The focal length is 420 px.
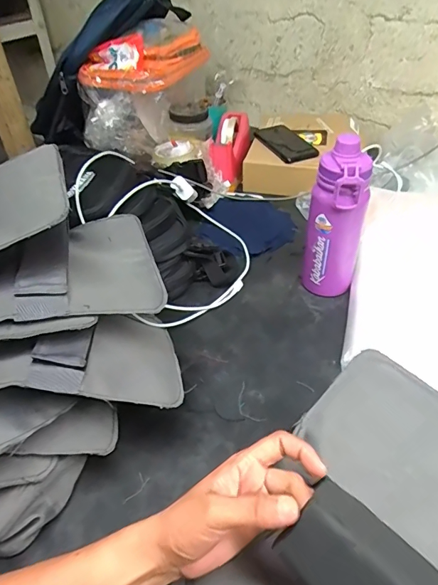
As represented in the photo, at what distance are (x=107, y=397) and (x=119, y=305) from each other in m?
0.096

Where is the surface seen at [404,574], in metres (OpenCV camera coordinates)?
(0.115, 0.175, 0.261)

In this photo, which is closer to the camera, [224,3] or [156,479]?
[156,479]

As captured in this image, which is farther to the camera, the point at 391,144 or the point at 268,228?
the point at 391,144

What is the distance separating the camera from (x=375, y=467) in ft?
1.117

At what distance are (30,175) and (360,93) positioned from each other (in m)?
0.855

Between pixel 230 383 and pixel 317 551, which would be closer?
pixel 317 551

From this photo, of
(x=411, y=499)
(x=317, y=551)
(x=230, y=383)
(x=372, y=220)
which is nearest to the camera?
(x=317, y=551)

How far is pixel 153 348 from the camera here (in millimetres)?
525

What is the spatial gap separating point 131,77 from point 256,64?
435 millimetres

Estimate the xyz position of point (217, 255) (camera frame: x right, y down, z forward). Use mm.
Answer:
(-3, -61, 700)

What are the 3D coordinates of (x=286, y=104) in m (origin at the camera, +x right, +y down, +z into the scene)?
(0.188, -0.519, 1.164)

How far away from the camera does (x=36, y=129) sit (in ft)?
3.542

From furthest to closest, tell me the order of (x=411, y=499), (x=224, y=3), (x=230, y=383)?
(x=224, y=3), (x=230, y=383), (x=411, y=499)

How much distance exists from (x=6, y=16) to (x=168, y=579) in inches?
58.01

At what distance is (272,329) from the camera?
0.610m

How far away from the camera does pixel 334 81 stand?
3.468 feet

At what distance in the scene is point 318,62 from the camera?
104.9 centimetres

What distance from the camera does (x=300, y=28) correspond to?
3.389ft

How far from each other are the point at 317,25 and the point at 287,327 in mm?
802

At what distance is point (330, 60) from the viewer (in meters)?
1.032

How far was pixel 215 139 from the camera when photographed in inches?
37.04

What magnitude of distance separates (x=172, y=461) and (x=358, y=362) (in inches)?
9.58
